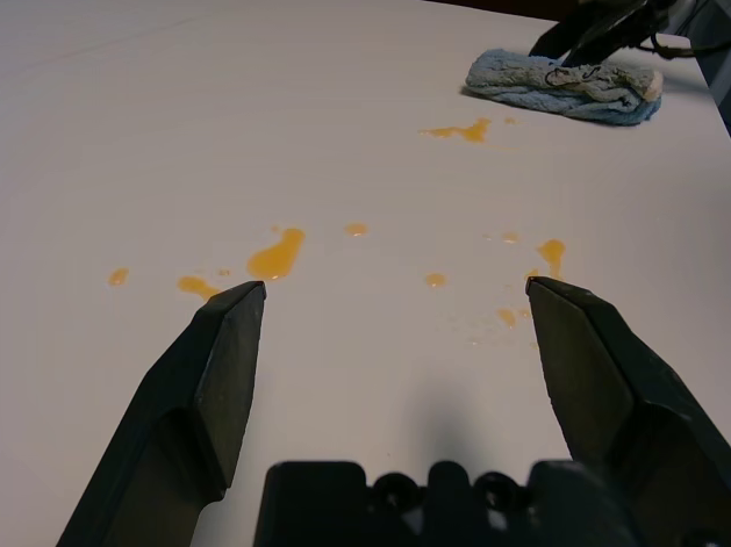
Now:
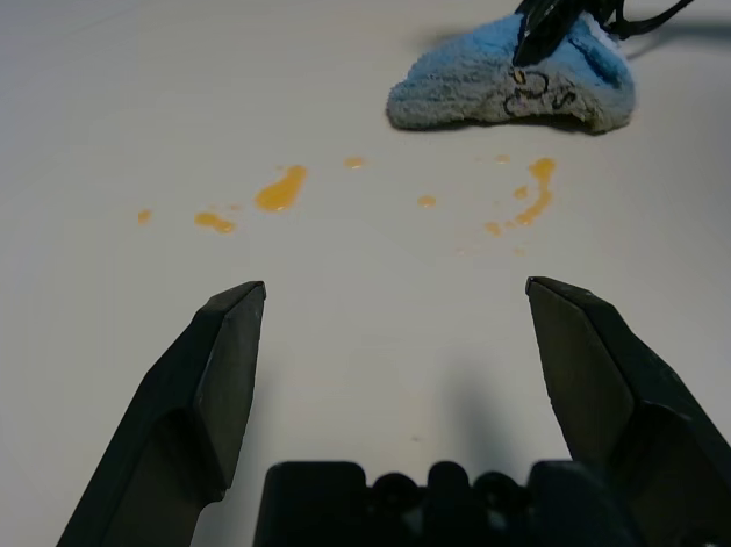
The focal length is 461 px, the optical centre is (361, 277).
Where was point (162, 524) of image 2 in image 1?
on the gripper
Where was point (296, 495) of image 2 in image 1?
on the gripper
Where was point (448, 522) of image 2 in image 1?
on the gripper
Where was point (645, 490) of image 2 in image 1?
on the gripper
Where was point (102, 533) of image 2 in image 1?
on the gripper
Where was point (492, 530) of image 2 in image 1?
on the gripper
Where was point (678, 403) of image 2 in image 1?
on the gripper
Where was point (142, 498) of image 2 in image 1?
on the gripper
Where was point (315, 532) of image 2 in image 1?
on the gripper
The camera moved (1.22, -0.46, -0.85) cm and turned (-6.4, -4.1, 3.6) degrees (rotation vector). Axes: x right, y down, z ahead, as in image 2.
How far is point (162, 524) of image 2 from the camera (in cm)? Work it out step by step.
Same point in image 1: it moves with the camera, so can't triangulate
Estimated depth ~ 7.3 cm
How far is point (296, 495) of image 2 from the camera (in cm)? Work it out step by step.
Same point in image 1: it moves with the camera, so can't triangulate
Estimated depth ~ 6.1 cm
